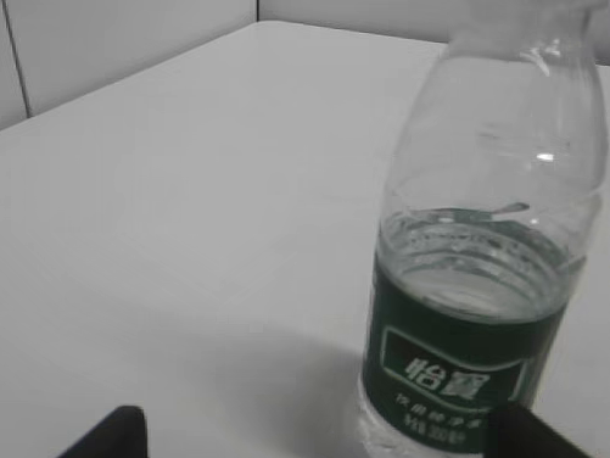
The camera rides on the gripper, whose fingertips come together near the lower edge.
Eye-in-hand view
Q: How far forward is the bottle, measured from the fingertips along where the gripper points, in mm? Reply in plain English.
A: Along the tool axis, the bottle sits beyond the tool tip by 63 mm.
Q: Operator question: is the bottle on the right of the gripper? Write 1 for yes and 0 for no.
A: 1
